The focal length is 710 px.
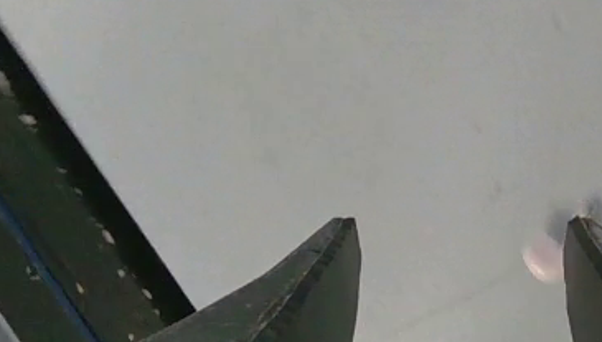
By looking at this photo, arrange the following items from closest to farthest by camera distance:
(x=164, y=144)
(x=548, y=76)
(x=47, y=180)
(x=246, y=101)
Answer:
(x=548, y=76), (x=246, y=101), (x=164, y=144), (x=47, y=180)

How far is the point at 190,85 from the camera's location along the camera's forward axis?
347 mm

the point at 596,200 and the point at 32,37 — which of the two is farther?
the point at 32,37

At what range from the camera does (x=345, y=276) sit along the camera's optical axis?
0.13m

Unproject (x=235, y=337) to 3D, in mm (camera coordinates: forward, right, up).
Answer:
(88, -7, -20)

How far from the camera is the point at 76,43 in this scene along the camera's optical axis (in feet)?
1.25

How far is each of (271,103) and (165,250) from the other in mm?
112

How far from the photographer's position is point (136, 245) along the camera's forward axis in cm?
40.3

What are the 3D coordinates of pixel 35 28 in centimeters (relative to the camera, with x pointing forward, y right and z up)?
(39.6, -13.1, 7.3)

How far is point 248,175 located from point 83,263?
13.5cm

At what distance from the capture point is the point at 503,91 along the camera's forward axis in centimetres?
25.6

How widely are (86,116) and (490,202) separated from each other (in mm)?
221

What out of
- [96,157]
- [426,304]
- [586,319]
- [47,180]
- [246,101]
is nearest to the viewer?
[586,319]

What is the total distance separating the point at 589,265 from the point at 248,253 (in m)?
0.26

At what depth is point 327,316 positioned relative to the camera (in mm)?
117

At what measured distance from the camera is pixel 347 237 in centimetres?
13.1

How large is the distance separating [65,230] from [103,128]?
72mm

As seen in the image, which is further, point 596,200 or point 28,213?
point 28,213

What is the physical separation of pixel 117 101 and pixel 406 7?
170mm

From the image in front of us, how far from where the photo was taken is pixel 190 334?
3.59 inches

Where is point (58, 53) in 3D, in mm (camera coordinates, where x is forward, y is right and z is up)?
(392, -118, 60)

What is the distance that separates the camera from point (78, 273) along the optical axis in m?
0.43

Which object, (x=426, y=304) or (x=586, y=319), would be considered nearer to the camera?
(x=586, y=319)
